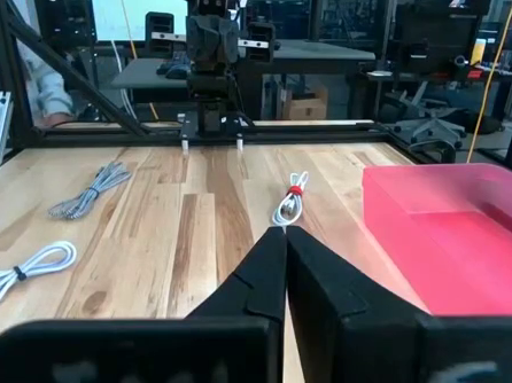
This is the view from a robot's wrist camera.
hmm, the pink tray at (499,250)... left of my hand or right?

Right.

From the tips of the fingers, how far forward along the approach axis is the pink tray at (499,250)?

270 mm forward.

